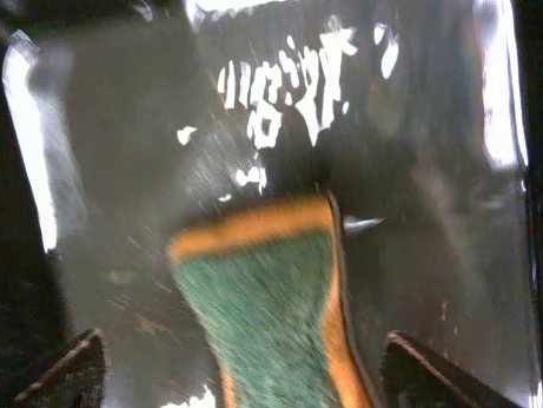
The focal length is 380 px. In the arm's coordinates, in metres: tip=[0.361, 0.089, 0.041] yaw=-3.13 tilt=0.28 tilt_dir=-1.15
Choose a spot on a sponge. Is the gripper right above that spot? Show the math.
Sponge: at (255, 260)
Where the gripper would land: (256, 286)
Error right in the picture ≈ 0.001 m
Error up in the picture ≈ 0.014 m
Picture right, in the arm's axes = (cos(yaw), sin(yaw)) = (cos(-3.13), sin(-3.13)) = (-1.000, -0.012)
Picture up, in the arm's axes = (-sin(yaw), cos(yaw)) = (0.012, -1.000)
Move = error right × picture right + error up × picture up = 0.001 × (-1.000, -0.012) + 0.014 × (0.012, -1.000) = (-0.001, -0.014) m
Goal = tip + move = (0.361, 0.089) + (-0.001, -0.014) = (0.360, 0.075) m
Length of the move = √((-0.001)² + (-0.014)²) = 0.014 m
Lined up (within 0.02 m)? 0.014 < 0.02, so yes
